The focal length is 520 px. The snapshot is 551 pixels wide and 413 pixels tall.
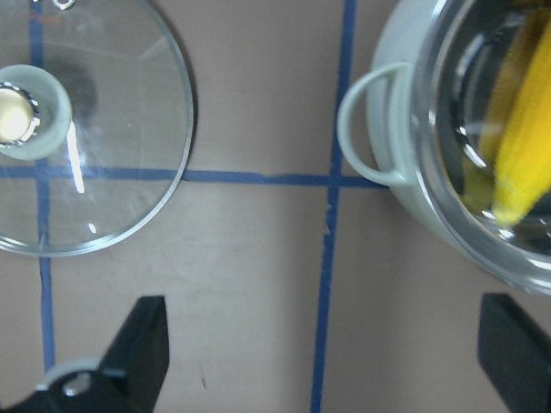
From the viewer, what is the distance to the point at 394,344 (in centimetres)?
46.4

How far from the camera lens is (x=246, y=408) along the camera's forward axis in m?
0.48

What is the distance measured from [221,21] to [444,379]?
36.3 cm

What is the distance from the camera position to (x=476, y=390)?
0.47 meters

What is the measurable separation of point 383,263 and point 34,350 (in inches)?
12.39

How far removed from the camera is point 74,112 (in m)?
0.41

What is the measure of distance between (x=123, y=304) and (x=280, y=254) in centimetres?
14.3

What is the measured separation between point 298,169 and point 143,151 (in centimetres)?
12.6

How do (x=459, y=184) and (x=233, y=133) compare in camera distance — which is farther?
(x=233, y=133)

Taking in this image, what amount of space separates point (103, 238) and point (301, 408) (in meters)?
0.23

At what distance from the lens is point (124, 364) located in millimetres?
111

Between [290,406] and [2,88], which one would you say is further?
[290,406]

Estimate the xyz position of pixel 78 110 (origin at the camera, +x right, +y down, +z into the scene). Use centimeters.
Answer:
(-15.7, -7.7, 41.5)

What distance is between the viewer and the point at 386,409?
47.9cm

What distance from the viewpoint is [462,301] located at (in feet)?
1.49

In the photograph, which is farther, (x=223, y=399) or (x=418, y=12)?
(x=223, y=399)

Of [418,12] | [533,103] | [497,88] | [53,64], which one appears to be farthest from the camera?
[53,64]

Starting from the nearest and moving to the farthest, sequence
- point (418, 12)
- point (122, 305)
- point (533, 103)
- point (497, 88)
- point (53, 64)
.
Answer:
1. point (418, 12)
2. point (533, 103)
3. point (497, 88)
4. point (53, 64)
5. point (122, 305)

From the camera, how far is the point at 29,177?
42.8cm

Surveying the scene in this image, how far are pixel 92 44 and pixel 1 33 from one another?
7.1cm

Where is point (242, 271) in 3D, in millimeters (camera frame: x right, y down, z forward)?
(-28, 55, 448)

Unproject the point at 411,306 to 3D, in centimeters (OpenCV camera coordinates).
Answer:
(11.8, 8.7, 45.4)

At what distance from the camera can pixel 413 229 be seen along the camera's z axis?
437mm
